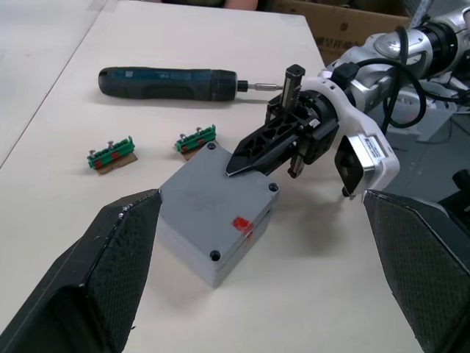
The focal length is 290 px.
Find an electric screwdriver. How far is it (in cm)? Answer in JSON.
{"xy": [123, 82], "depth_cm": 35.8}
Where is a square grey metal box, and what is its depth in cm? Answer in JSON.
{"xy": [214, 215], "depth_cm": 20.0}
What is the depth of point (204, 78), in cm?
36.1
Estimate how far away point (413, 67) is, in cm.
28.8
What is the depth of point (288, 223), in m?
0.28
